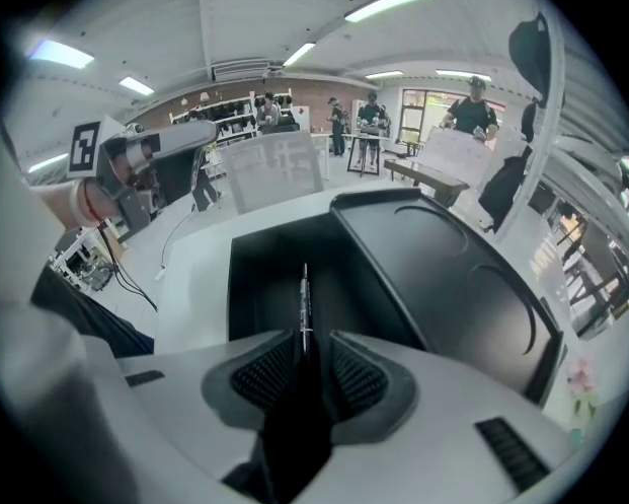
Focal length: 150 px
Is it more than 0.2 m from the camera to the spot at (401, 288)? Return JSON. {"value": false}
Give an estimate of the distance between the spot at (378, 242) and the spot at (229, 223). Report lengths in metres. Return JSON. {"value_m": 0.290}
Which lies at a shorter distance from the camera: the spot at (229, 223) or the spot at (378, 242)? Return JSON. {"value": "spot at (378, 242)"}
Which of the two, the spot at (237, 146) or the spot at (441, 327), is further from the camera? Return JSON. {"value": "spot at (237, 146)"}
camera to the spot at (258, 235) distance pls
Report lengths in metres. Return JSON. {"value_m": 0.163}
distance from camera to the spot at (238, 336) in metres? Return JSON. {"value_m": 0.099}
